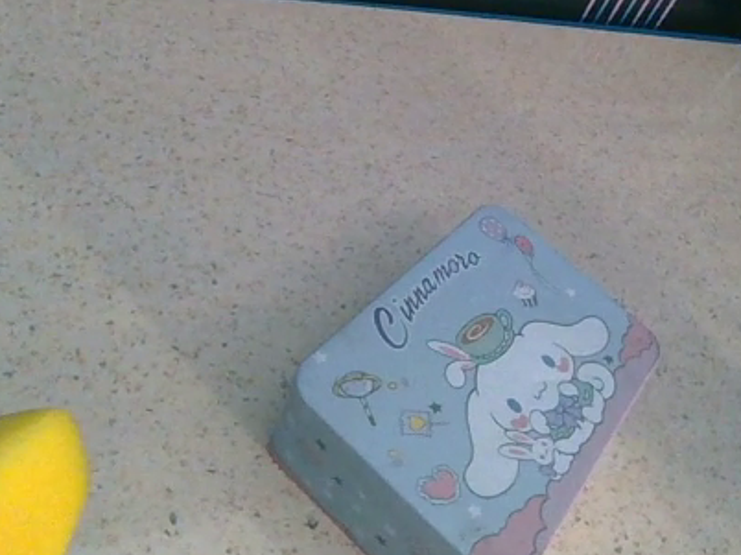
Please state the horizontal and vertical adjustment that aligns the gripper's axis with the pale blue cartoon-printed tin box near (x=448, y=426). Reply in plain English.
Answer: To center the pale blue cartoon-printed tin box near (x=448, y=426) on the tool axis, the gripper moves 0.6cm to the right and 16.7cm down.
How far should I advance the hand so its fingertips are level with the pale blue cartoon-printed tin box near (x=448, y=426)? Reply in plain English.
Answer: In the gripper's forward direction, the gap from the tips to the pale blue cartoon-printed tin box near (x=448, y=426) measures 16.8cm.
